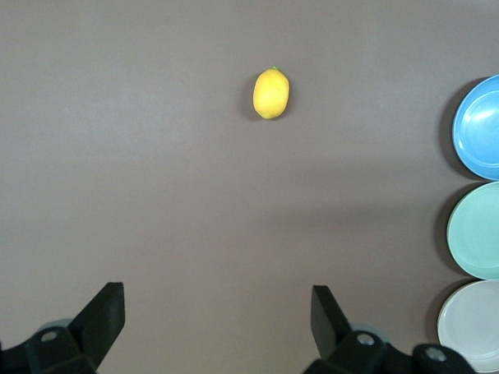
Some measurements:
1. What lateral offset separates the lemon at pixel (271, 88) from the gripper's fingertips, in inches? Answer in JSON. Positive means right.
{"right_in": 2.6}
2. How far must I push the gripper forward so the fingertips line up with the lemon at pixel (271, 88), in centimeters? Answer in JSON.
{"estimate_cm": 39.7}
